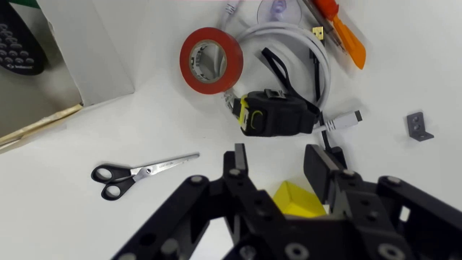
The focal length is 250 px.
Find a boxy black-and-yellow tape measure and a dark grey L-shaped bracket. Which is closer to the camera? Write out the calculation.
Boxy black-and-yellow tape measure: pixel (277, 114), depth ≈ 21.6 cm
Dark grey L-shaped bracket: pixel (418, 126), depth ≈ 28.1 cm
Comparison: 21.6 < 28.1
Closer: boxy black-and-yellow tape measure
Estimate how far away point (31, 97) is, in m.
0.306
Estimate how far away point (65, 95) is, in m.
0.301
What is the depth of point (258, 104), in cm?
21.9
